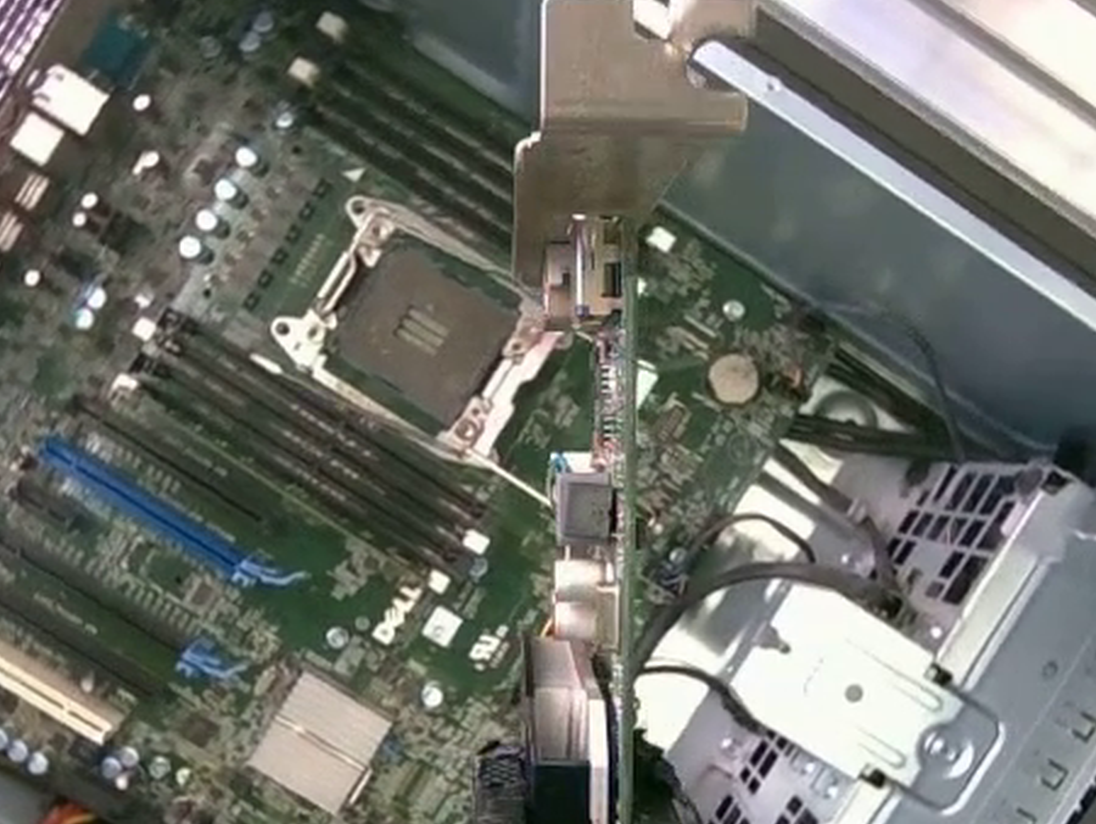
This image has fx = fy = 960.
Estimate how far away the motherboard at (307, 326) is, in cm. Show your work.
Actual size: about 31.0 cm
Endpoints: (117, 787), (420, 53)
Size in the image = sqrt((420 - 117)^2 + (787 - 53)^2) = 794 px
Distance from the camera = focal length * actual size / size in the image = 960 * 31.0 / 794 = 37.5 cm
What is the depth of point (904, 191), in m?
0.234
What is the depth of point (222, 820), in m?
0.385
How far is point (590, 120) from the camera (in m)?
0.114
